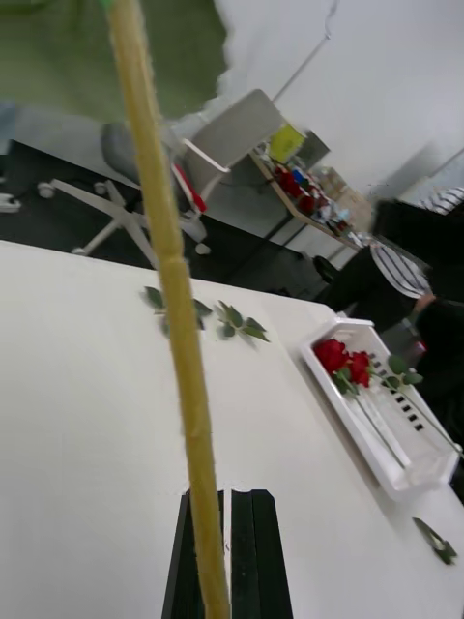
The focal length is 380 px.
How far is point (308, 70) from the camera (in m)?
2.264
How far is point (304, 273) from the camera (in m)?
3.967
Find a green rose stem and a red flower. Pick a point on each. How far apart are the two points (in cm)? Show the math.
Green rose stem: pixel (350, 388), depth ≈ 84.1 cm
Red flower: pixel (333, 355), depth ≈ 81.1 cm
Gap across the image ≈ 9.0 cm
Depth gap = 84.1 - 81.1 = 3.0 cm
Total distance = √(gap across the image² + depth gap²) = √(9.0² + 3.0²) = 9.5 cm
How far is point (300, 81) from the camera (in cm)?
230.6
